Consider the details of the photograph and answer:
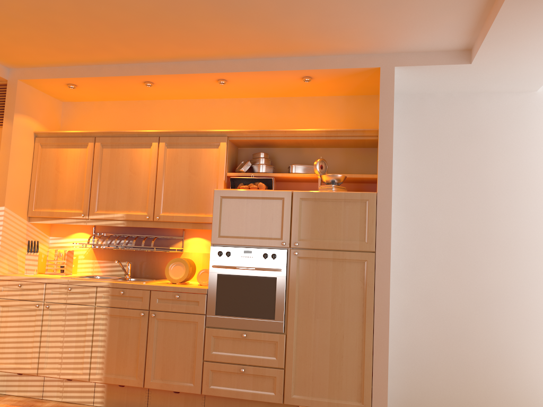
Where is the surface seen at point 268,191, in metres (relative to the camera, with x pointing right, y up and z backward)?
(-0.02, 0.09, -3.44)

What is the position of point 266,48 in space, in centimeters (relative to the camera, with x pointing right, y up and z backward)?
(-4, 111, -338)

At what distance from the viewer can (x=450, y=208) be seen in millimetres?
3735

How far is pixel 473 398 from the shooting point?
356 centimetres

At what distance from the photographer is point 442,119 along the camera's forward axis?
3819 mm

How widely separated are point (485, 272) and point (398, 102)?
60.2 inches

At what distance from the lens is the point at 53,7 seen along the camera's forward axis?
293cm

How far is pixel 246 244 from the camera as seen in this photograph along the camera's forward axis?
3.43 metres

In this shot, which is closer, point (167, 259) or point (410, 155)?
point (410, 155)

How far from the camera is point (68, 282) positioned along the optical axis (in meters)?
3.69

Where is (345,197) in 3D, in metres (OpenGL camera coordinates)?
(0.52, 0.04, -3.32)

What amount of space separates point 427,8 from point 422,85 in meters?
1.02

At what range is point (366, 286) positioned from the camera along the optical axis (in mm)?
3222

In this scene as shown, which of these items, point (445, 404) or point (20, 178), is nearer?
point (445, 404)

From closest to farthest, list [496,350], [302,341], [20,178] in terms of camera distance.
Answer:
1. [302,341]
2. [496,350]
3. [20,178]

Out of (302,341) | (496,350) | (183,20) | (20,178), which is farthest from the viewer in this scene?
(20,178)

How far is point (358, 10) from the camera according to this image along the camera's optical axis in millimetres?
2795

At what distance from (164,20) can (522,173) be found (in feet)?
9.43

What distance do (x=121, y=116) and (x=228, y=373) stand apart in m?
2.55

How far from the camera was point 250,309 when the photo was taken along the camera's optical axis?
11.1 ft

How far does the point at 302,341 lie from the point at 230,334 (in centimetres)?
52

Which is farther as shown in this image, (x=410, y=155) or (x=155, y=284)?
(x=410, y=155)

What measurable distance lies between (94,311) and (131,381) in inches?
23.7
